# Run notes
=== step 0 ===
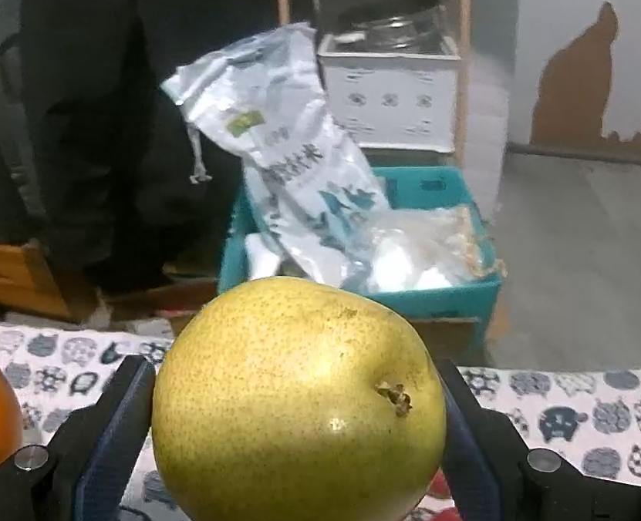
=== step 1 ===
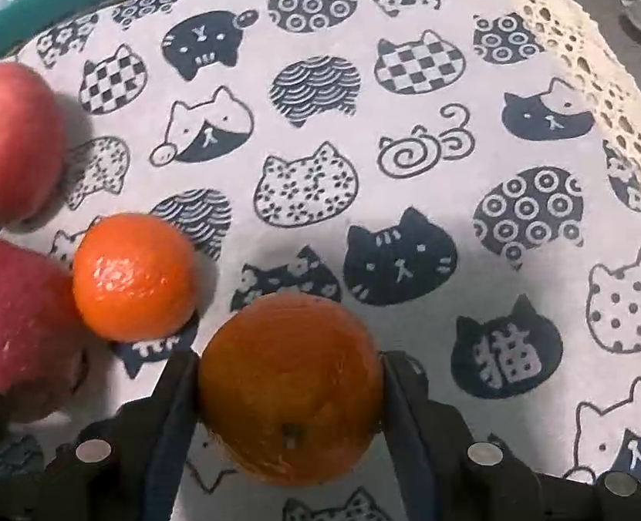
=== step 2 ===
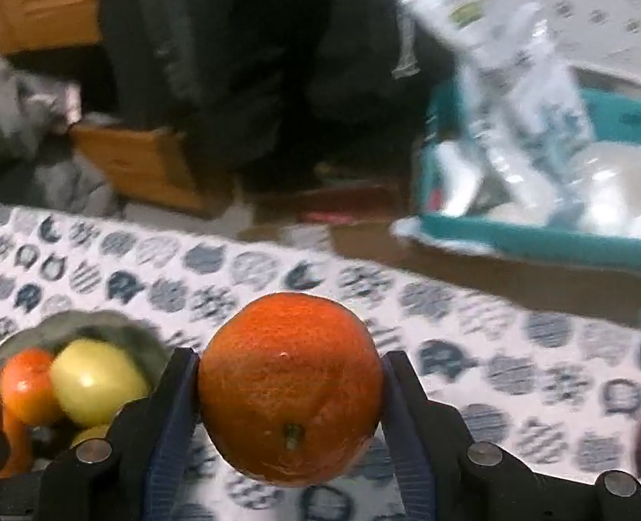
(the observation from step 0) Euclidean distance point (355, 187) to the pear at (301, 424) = 62 cm.
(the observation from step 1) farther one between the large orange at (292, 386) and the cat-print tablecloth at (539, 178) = The cat-print tablecloth.
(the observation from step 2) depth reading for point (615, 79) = 57 cm.
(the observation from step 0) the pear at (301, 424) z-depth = 7 cm.
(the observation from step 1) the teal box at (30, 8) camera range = 31 cm.
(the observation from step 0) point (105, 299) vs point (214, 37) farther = Point (105, 299).
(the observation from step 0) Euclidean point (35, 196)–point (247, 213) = 34 cm.
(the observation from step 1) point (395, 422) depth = 10 cm.
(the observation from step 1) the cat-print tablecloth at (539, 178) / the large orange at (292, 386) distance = 12 cm.
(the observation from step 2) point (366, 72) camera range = 56 cm.
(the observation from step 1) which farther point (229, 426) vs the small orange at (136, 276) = The small orange at (136, 276).
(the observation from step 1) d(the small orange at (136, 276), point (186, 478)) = 7 cm.
